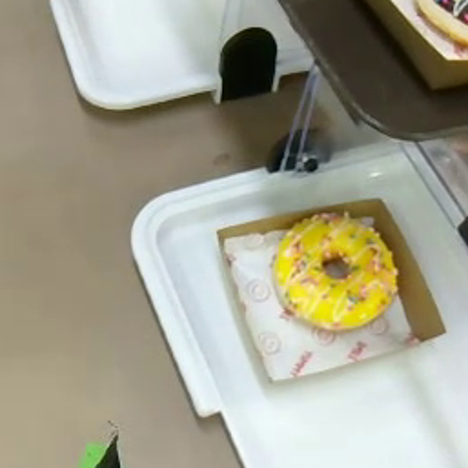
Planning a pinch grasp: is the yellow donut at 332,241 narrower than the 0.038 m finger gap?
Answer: No
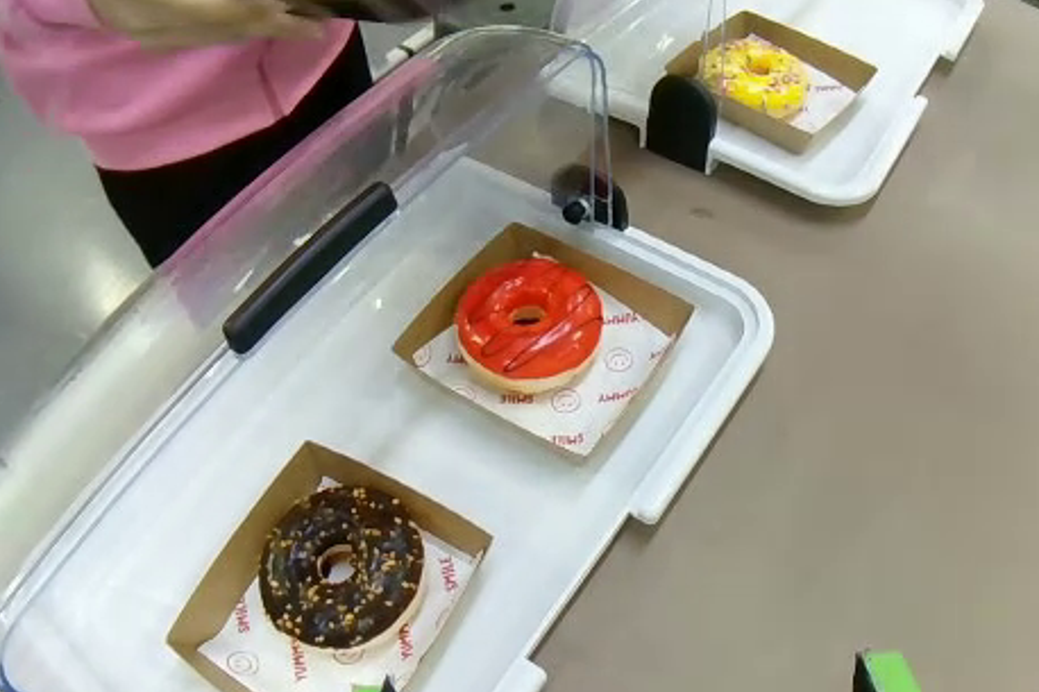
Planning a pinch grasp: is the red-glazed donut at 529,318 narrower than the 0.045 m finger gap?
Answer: No
